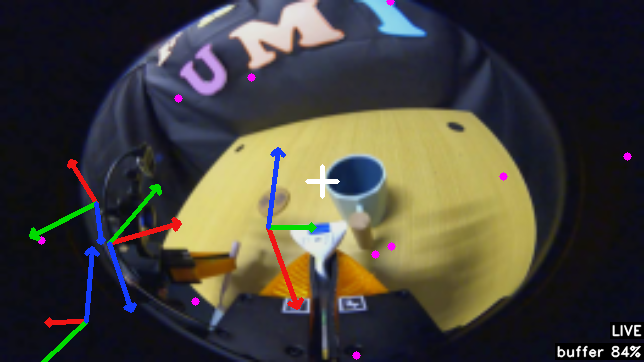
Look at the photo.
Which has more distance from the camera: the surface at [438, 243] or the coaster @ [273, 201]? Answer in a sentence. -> The coaster @ [273, 201] is farther.
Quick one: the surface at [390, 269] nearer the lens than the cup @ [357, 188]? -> Yes
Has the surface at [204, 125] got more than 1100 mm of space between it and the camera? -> No
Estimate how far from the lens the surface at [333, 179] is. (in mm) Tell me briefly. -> Somewhere near 220 mm.
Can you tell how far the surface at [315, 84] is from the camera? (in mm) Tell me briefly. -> 474 mm or so.
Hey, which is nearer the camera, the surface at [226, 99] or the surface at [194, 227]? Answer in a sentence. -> It's the surface at [194, 227].
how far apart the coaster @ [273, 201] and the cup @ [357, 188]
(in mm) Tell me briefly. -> approx 191 mm
